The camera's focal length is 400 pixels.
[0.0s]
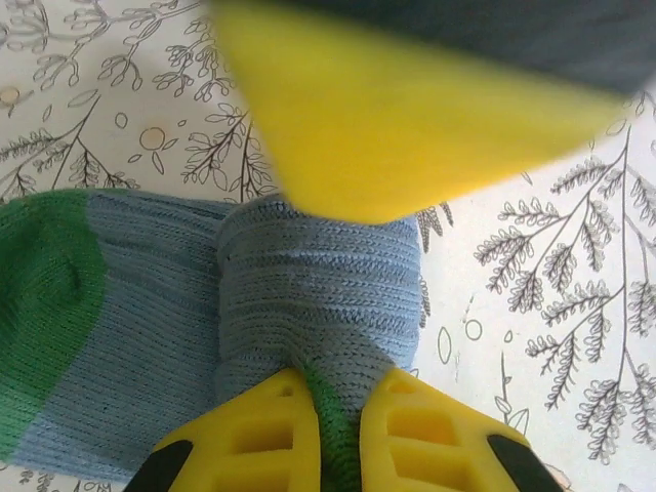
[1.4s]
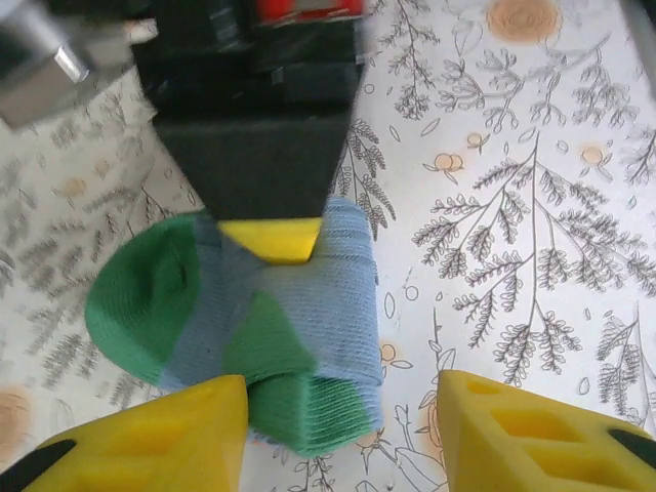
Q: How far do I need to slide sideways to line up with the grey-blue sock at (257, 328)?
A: left by 2.6 cm
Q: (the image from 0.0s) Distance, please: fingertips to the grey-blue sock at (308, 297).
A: about 2.7 cm
